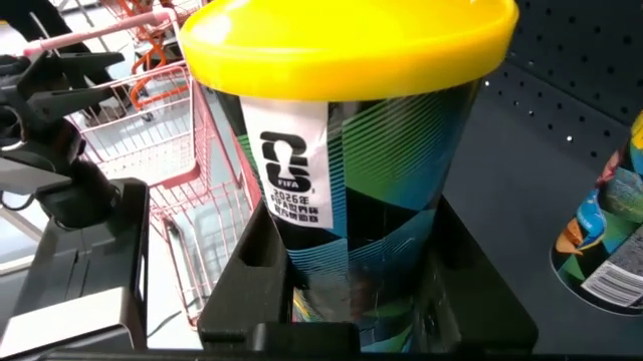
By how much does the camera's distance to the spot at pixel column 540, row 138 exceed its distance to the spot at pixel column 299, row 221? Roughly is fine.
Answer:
0.28 m
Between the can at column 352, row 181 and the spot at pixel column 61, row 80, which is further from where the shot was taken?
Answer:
the spot at pixel column 61, row 80
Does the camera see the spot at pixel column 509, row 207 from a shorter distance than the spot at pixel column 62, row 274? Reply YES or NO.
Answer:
YES
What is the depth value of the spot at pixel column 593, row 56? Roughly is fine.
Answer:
0.27 m
